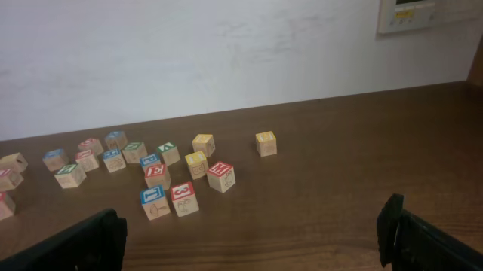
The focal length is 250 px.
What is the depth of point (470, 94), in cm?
53.5
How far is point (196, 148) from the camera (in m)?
0.445
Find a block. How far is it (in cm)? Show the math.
Position in the image: (183, 198)
Edges: (179, 185), (188, 214)
Apparent span = √((188 - 179)² + (214 - 185)²) = 30 px
True span ≈ 4.1 cm
Distance from the camera = focal length × true span / apparent span = 250 × 4.1 / 30 = 34.2 cm
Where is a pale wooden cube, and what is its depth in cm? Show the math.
Position in the image: (71, 176)
Edges: (64, 166), (77, 186)
Apparent span = √((77 - 64)² + (186 - 166)²) = 24 px
True span ≈ 4.3 cm
Distance from the camera = focal length × true span / apparent span = 250 × 4.3 / 24 = 44.8 cm
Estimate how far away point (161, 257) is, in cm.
28.0
